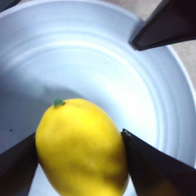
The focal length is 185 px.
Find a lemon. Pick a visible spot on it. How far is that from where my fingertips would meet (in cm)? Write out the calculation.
Where the fingertips would meet: pixel (81, 135), depth ~ 13.3 cm
Lemon: pixel (80, 147), depth ~ 10.3 cm
Forward = object depth - fingertip depth = 10.3 - 13.3 = -3.0 cm
Right of the fingertips ~ -0.1 cm
Down from the fingertips ~ 0.0 cm
Straight-line distance = sqrt(forward**2 + right**2 + down**2) = sqrt((-3.0)**2 + (-0.1)**2 + 0.0**2) = 3.0 cm
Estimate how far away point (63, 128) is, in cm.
10.6
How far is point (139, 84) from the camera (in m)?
0.202
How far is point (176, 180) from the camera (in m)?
0.071
